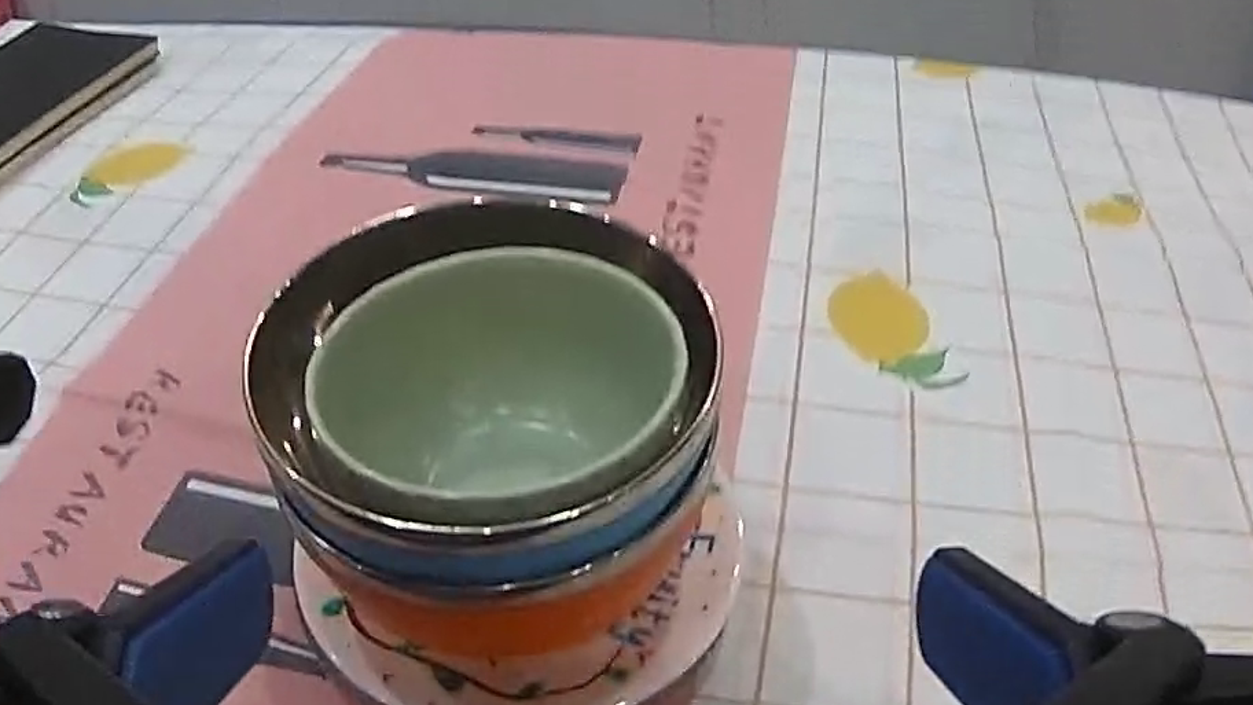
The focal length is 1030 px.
[request] Is the green bowl located at 488,384 broader than 20 cm? Write 1 for yes and 0 for no.
[reply] 0
[request] Toward the green bowl located at 488,384 in the image: is the painted white plate located at 542,694 moved up or down?
[reply] up
